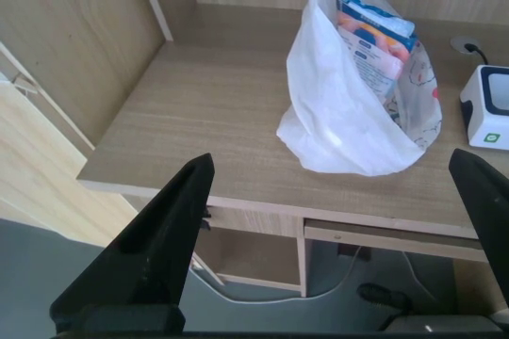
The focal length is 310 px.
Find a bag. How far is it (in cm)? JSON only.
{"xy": [340, 132], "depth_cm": 37.7}
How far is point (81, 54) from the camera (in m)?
0.442
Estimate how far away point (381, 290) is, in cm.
99.2
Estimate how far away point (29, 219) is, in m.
0.925
